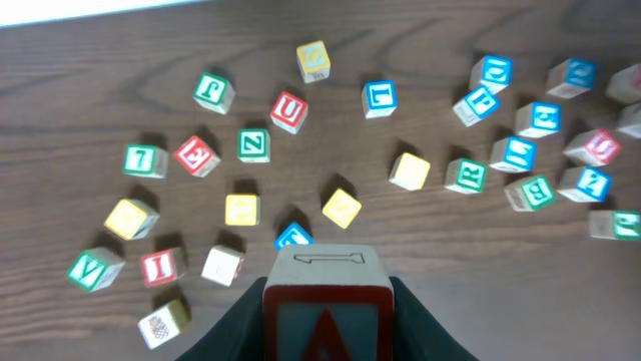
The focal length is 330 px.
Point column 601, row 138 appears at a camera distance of 35cm.
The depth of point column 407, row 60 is 38cm.
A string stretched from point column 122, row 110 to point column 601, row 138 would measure 53cm.
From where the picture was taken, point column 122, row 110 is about 36cm away.
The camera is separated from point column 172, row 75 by 37cm.
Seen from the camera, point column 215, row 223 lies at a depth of 36cm.
